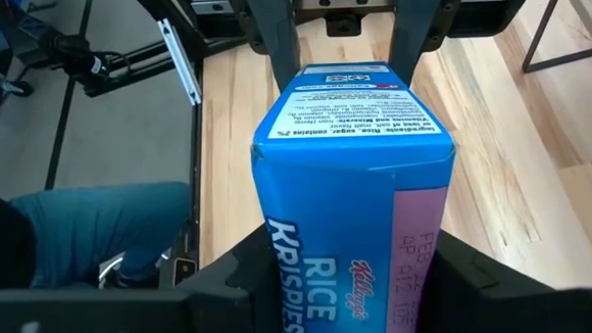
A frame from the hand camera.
Pixel (x=158, y=167) sits 176 centimetres from the camera.
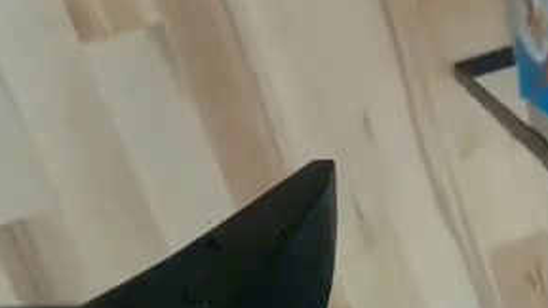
Pixel (x=151, y=23) sits 34 centimetres from the camera.
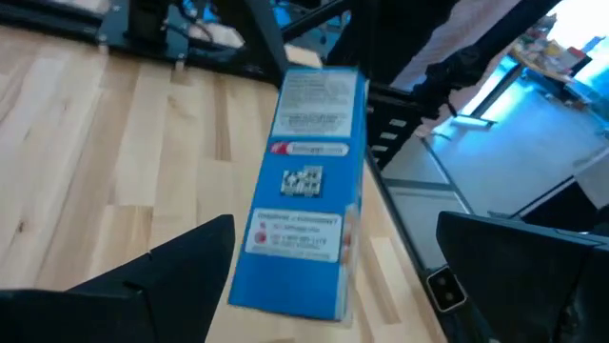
Pixel (x=112, y=83) sits 43 centimetres from the camera.
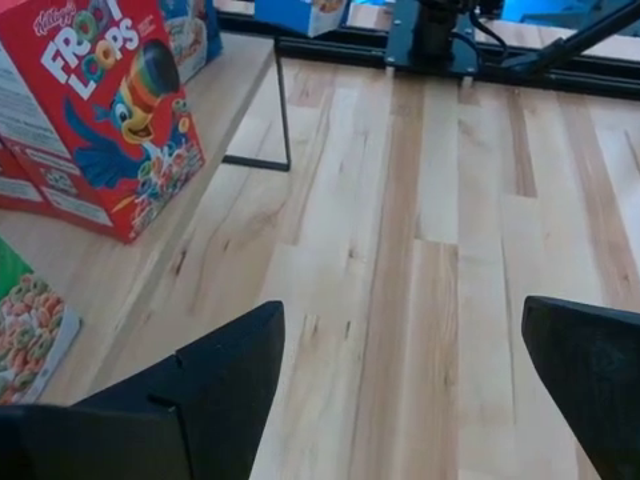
Pixel (x=396, y=239) sits 43 centimetres from the camera.
